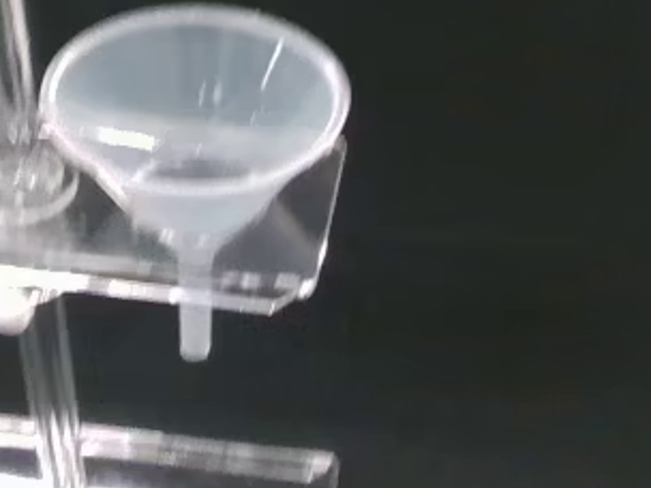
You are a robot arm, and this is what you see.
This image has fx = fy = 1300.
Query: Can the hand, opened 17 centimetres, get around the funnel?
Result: Yes
